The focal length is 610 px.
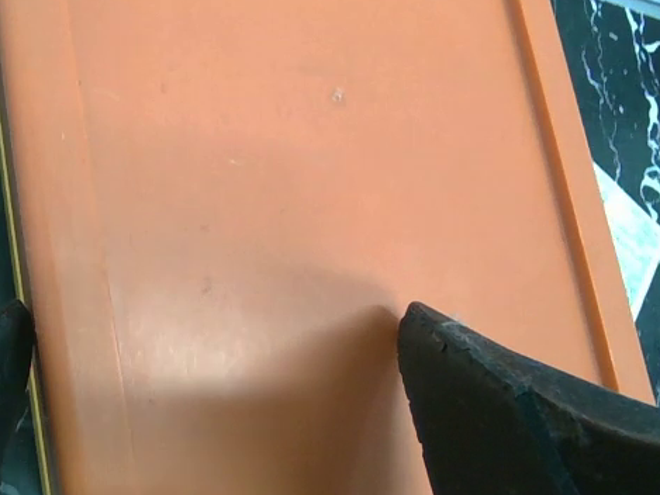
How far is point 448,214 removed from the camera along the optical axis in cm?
17.0

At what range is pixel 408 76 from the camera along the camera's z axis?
17.0 centimetres

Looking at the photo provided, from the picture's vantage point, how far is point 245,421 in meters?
0.13

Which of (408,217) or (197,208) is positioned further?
(408,217)

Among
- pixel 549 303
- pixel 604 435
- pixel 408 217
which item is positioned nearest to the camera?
pixel 604 435

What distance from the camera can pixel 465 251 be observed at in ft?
0.56

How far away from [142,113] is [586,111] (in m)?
0.37

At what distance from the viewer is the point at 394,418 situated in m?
0.15

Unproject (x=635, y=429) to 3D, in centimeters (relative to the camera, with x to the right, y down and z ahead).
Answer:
(3.6, 2.2, 8.0)

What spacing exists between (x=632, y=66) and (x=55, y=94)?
445mm

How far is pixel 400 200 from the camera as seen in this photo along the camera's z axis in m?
0.16

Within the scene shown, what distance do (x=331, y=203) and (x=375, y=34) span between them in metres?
0.05

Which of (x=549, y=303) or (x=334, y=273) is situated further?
(x=549, y=303)

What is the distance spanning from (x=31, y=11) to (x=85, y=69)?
1.5 cm

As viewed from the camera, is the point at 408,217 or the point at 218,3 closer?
the point at 218,3

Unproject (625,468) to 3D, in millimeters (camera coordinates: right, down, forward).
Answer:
(32, 25, 74)

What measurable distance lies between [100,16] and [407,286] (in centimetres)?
9.7

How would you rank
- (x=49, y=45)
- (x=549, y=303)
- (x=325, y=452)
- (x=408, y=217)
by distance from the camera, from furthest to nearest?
1. (x=549, y=303)
2. (x=408, y=217)
3. (x=325, y=452)
4. (x=49, y=45)

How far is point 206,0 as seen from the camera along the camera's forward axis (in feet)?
0.46

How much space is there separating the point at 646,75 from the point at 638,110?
1.23 inches

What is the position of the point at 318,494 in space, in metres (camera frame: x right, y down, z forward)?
(-0.003, 0.053, 0.132)

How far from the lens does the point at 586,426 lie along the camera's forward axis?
0.08 m

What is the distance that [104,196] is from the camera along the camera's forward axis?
0.12m
